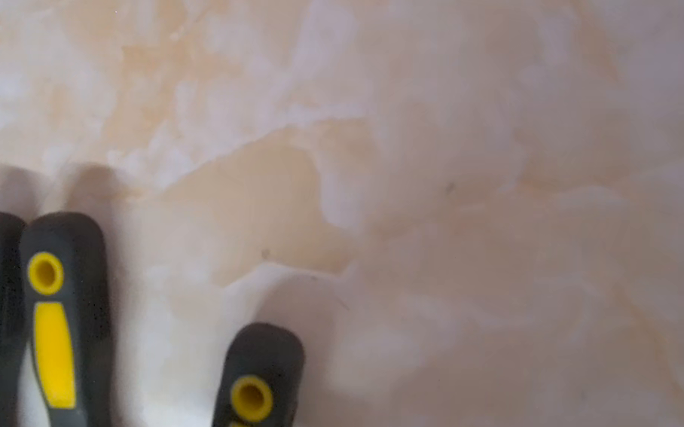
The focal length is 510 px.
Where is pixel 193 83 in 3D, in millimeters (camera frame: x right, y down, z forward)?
(-33, -27, 109)

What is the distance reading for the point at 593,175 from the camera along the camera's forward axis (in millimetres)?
105

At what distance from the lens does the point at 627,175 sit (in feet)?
0.345

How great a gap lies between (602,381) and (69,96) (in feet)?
0.411

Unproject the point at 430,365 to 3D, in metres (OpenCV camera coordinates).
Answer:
(0.017, 0.029, 0.108)

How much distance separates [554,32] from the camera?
4.13 inches

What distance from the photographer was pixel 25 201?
0.367 feet

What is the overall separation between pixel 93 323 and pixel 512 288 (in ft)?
0.286

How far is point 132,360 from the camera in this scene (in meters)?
0.112

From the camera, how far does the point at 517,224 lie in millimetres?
106

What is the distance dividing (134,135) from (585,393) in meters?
0.105

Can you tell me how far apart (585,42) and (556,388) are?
0.061 m

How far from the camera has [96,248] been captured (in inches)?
4.08

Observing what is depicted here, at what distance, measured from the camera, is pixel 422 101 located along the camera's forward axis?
0.106 meters

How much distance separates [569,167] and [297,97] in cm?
5.3

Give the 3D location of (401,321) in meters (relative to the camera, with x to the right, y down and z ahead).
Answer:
(0.011, 0.021, 0.108)

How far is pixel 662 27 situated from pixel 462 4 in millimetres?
34

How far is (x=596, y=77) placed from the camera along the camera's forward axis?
0.105 metres
